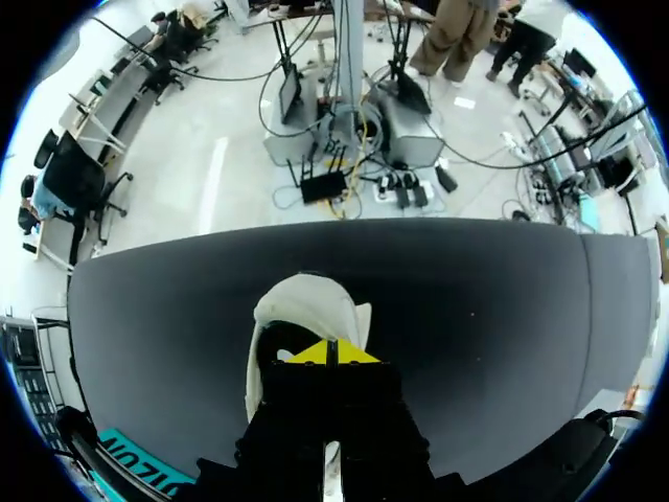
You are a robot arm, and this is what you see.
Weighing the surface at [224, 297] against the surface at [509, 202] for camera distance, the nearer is the surface at [224, 297].
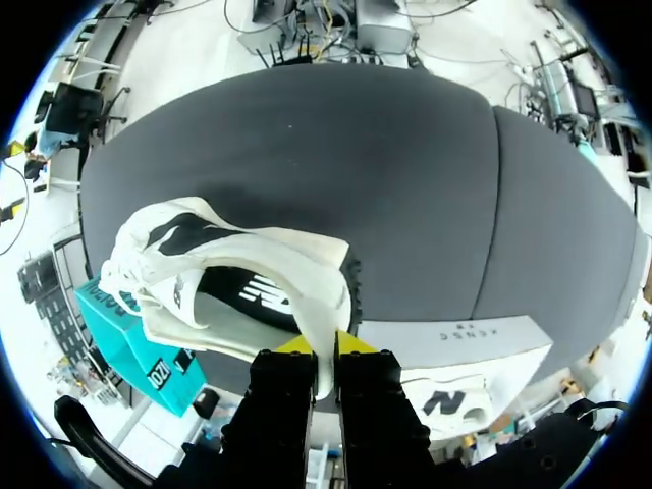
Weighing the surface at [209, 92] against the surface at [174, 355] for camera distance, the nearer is the surface at [209, 92].
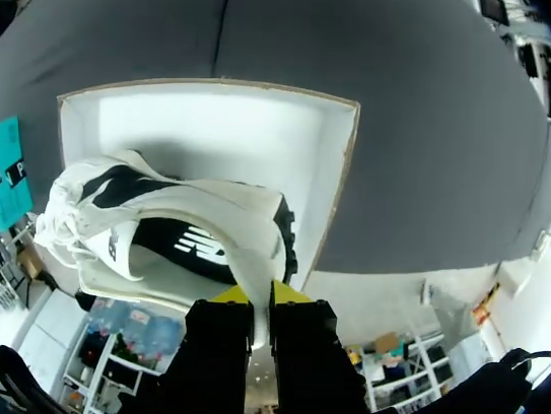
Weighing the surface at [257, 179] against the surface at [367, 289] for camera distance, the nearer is the surface at [257, 179].
